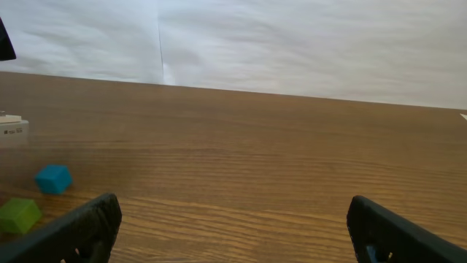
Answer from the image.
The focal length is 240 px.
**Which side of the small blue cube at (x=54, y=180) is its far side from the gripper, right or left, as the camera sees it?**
left

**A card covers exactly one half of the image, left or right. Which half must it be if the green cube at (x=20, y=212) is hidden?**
left

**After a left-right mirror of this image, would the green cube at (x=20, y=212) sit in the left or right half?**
right

